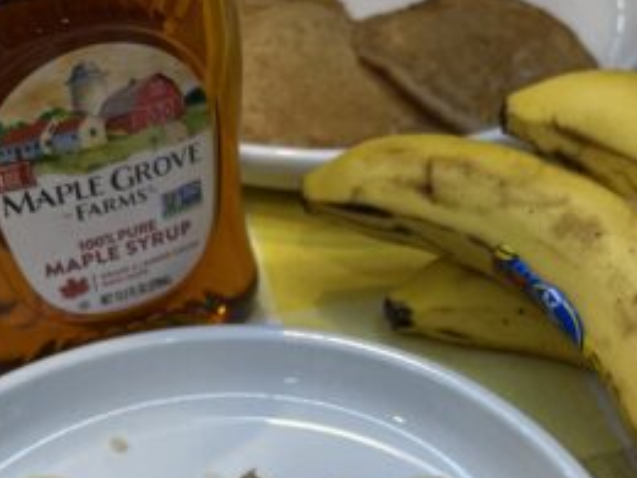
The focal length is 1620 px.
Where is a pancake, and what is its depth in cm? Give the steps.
Pixel: (469, 52)
Edges: (358, 55), (589, 52)
Size in the image = √((589 - 358)² + (55 - 52)²) = 231 px
Physical size ≈ 7.4 cm
Distance from the camera = focal length · physical size / size in the image = 1620 · 7.4 / 231 = 51.9 cm
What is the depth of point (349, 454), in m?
0.41
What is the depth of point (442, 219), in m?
0.42
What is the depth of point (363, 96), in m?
0.50
